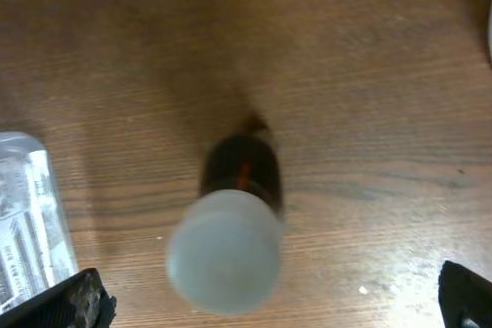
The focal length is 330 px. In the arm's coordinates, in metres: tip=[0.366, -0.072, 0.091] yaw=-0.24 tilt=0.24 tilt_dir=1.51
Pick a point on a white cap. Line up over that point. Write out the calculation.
White cap: pixel (224, 247)
Where the gripper would land: (257, 287)
Error right in the image ≈ -0.008 m
Error up in the image ≈ 0.017 m
Image right, in the arm's axes = (cos(yaw), sin(yaw)) = (cos(-0.24), sin(-0.24)) = (0.971, -0.238)
Image up, in the arm's axes = (-sin(yaw), cos(yaw)) = (0.238, 0.971)
Move = error right · image right + error up · image up = -0.008 · (0.971, -0.238) + 0.017 · (0.238, 0.971) = (-0.004, 0.018) m
Target = tip + move = (0.366, -0.072) + (-0.004, 0.018) = (0.362, -0.054) m
Distance to move = √((-0.004)² + 0.018²) = 0.018 m
Lined up before moving (within 0.02 m)? 0.018 < 0.02, so yes
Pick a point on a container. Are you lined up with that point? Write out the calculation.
Container: pixel (6, 247)
Where the gripper would land: (257, 287)
Error right in the image ≈ -0.119 m
Error up in the image ≈ -0.014 m (measured in the arm's xy plane; from this camera angle, the point appears above the landing spot)
Image right, in the arm's axes = (cos(yaw), sin(yaw)) = (cos(-0.24), sin(-0.24)) = (0.971, -0.238)
Image up, in the arm's axes = (-sin(yaw), cos(yaw)) = (0.238, 0.971)
Move = error right · image right + error up · image up = -0.119 · (0.971, -0.238) + (-0.014) · (0.238, 0.971) = (-0.119, 0.015) m
Target = tip + move = (0.366, -0.072) + (-0.119, 0.015) = (0.247, -0.057) m
Distance to move = √((-0.119)² + 0.015²) = 0.120 m
Lined up (within 0.02 m)? 0.120 ≥ 0.02, so no
